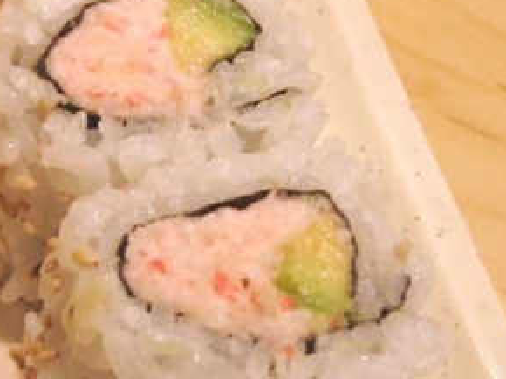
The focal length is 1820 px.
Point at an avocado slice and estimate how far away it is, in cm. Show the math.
Location: (320, 268)
Edge pixels: (320, 315), (321, 215)
Size in the image = sqrt((321 - 320)**2 + (315 - 215)**2) = 100 px
Actual size ~ 1.4 cm
Depth = focal length * actual size / size in the image = 1820 * 1.4 / 100 = 25.5 cm
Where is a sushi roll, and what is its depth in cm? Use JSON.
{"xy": [227, 337], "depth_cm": 24.4}
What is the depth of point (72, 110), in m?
0.270
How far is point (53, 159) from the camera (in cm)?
26.1
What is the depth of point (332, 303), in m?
0.249
